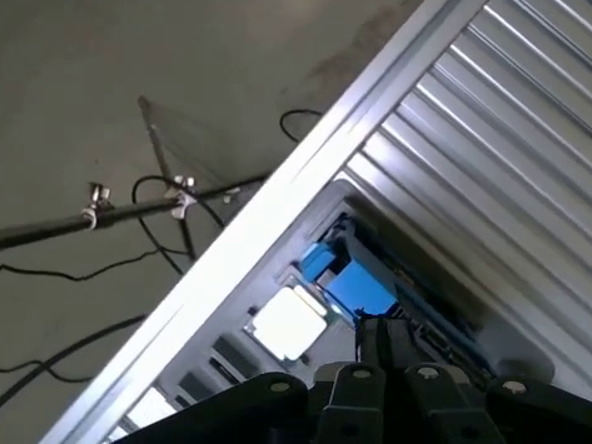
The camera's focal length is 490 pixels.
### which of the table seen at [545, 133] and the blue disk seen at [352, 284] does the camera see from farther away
the table

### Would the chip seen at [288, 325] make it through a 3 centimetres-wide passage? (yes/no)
no

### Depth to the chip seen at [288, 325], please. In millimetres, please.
348 millimetres

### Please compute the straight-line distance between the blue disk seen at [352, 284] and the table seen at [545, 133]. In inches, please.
9.0 inches

